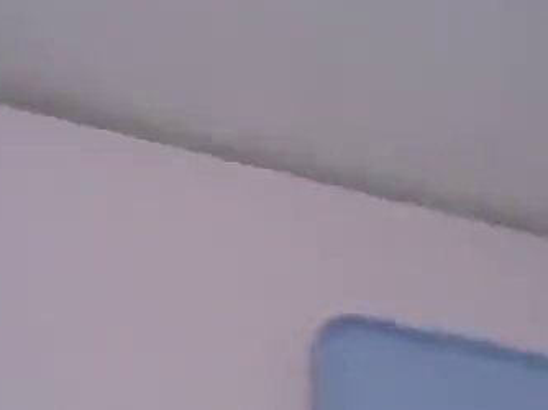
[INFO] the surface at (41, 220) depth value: 44cm
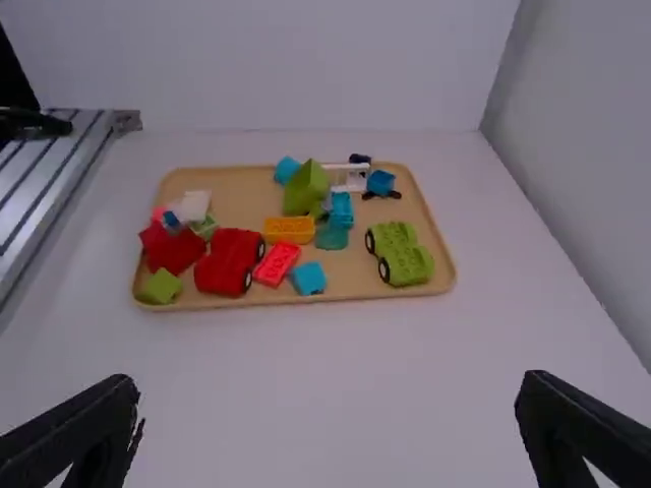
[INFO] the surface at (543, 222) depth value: 58cm
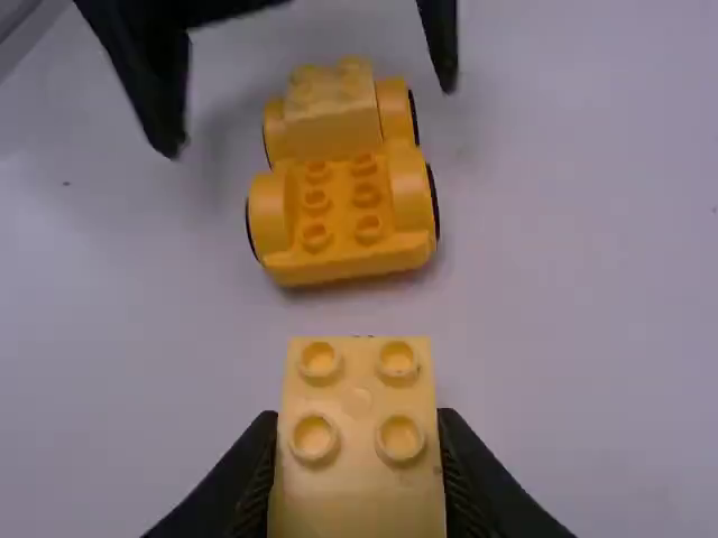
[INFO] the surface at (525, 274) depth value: 14cm
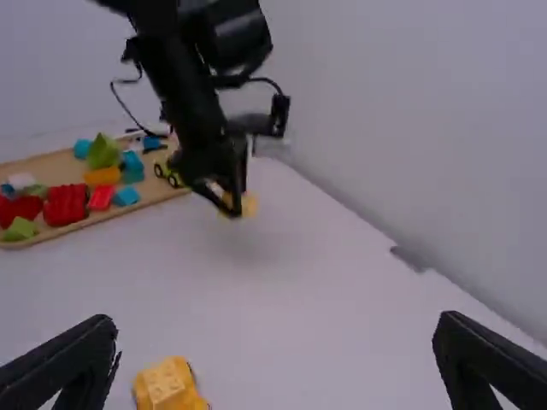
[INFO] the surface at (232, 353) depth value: 40cm
